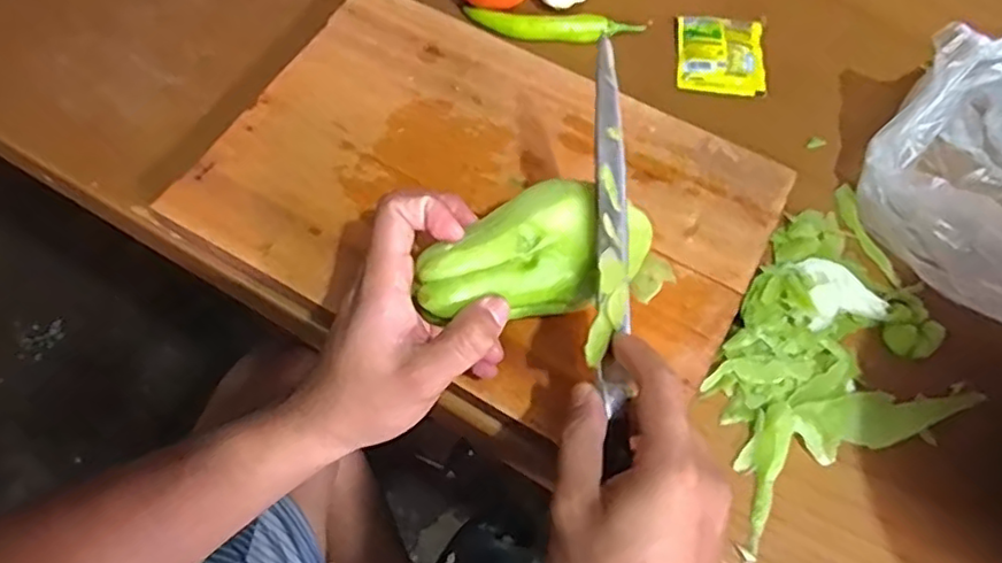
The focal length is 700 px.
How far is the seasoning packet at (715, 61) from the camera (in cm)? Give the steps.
Endpoints: (676, 56), (763, 56)
Real span ≈ 6.9 cm
Span in pixels = 763 - 676 = 87 px
Distance from the camera = focal length × real span / span in pixels = 700 × 6.9 / 87 = 55.5 cm
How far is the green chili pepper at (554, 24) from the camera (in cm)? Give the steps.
Endpoints: (466, 17), (646, 28)
Real span ≈ 14.1 cm
Span in pixels = √((646 - 466)² + (28 - 17)²) = 180 px
Distance from the camera = focal length × real span / span in pixels = 700 × 14.1 / 180 = 54.8 cm
